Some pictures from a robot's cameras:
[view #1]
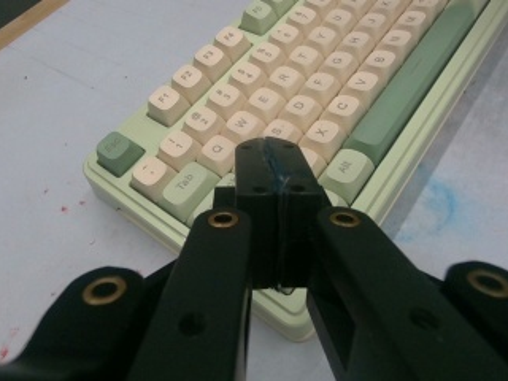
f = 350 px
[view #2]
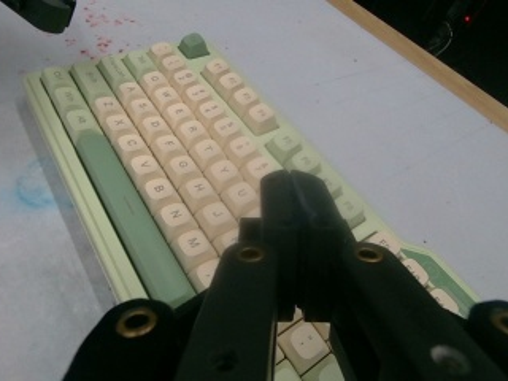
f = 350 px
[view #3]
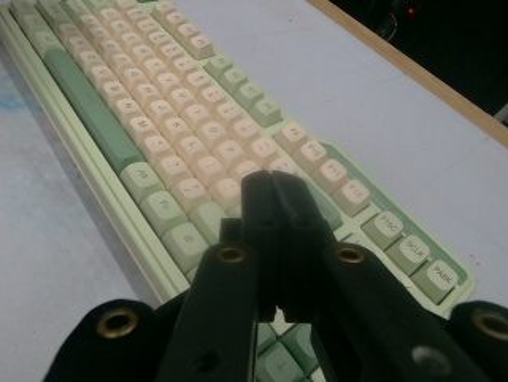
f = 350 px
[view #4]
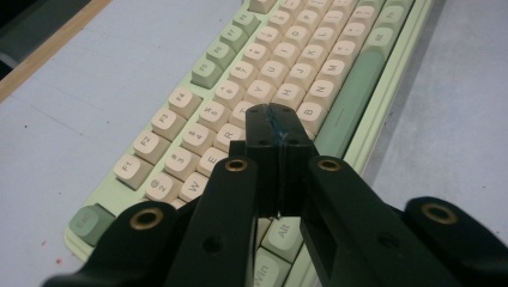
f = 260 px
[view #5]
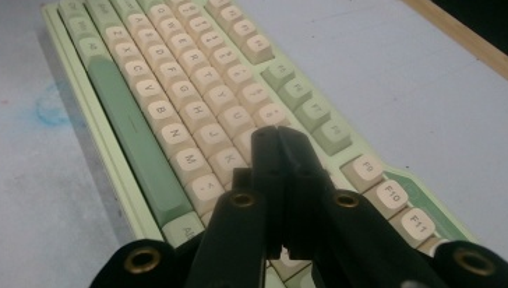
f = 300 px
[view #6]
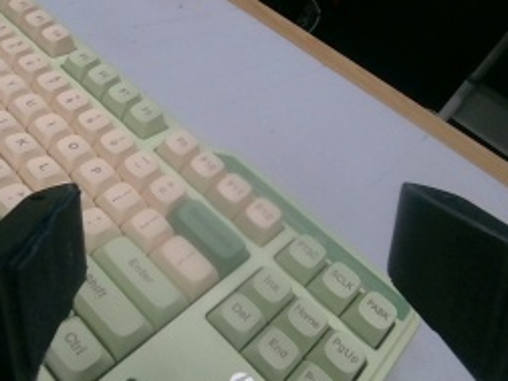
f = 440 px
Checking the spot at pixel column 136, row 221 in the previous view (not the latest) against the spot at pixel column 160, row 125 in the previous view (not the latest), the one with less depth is the spot at pixel column 136, row 221 in the previous view (not the latest).
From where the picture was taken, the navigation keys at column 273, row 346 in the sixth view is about 16.9 cm away.
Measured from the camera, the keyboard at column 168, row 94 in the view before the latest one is 19.1 cm away.
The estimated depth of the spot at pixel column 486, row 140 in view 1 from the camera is 17.7 cm.
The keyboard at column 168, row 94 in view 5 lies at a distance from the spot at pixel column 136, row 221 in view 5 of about 8.2 cm.
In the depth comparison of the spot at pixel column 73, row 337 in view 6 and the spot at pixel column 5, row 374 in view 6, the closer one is the spot at pixel column 5, row 374 in view 6.
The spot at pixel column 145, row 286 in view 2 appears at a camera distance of 16.2 cm.
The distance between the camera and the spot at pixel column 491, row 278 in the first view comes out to 6.2 cm.
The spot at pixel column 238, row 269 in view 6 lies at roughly 19.4 cm from the camera.
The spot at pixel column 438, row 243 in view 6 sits 9.0 cm from the camera.
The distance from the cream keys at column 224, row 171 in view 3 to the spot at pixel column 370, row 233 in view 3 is 9.3 cm.
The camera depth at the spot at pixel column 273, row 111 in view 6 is 35.5 cm.
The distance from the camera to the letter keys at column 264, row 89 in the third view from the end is 17.2 cm.
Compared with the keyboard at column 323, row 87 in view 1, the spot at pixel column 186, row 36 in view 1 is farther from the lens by 10.7 cm.
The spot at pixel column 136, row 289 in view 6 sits 16.5 cm from the camera.
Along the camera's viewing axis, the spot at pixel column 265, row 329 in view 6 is 17.6 cm out.
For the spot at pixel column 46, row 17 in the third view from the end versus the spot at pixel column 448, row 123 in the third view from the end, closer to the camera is the spot at pixel column 448, row 123 in the third view from the end.
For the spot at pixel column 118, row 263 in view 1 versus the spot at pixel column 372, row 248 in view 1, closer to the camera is the spot at pixel column 372, row 248 in view 1.
